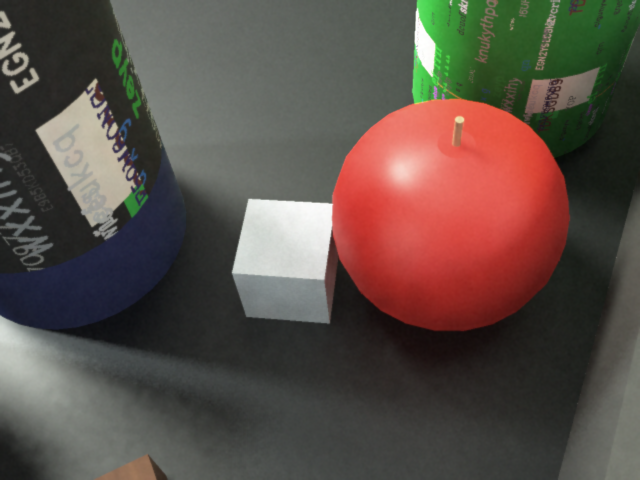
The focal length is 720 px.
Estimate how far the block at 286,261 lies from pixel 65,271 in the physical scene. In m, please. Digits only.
0.073
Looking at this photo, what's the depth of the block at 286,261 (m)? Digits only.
0.239
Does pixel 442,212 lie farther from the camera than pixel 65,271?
No
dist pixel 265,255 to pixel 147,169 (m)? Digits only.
0.050
